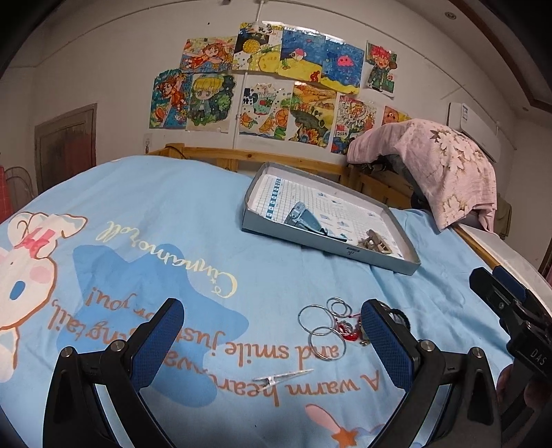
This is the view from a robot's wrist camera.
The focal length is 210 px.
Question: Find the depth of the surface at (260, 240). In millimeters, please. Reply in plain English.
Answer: In camera coordinates, the surface at (260, 240) has a depth of 329 millimeters.

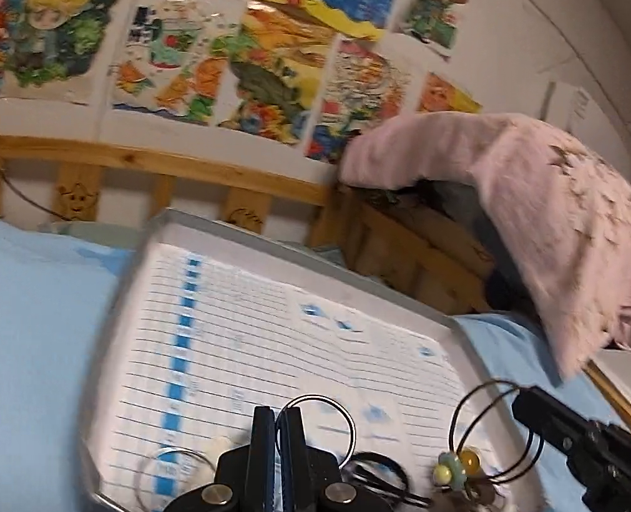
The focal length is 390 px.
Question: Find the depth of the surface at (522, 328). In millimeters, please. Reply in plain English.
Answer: In camera coordinates, the surface at (522, 328) has a depth of 494 millimeters.

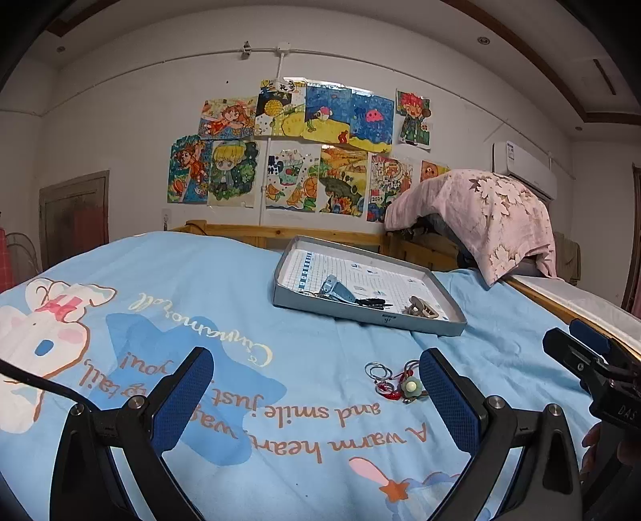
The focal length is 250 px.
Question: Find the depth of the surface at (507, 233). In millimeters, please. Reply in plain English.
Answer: In camera coordinates, the surface at (507, 233) has a depth of 533 millimeters.

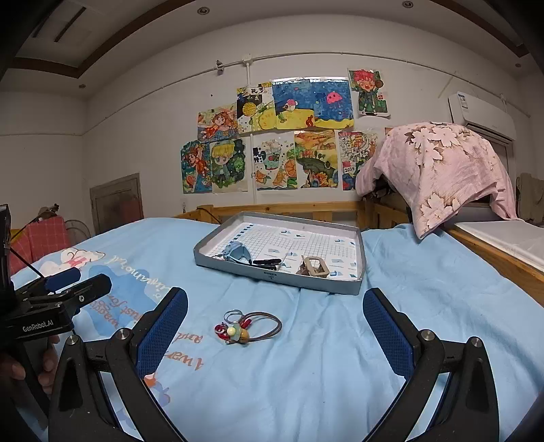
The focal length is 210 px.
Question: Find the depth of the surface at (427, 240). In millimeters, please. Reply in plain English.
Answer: In camera coordinates, the surface at (427, 240) has a depth of 386 millimeters.

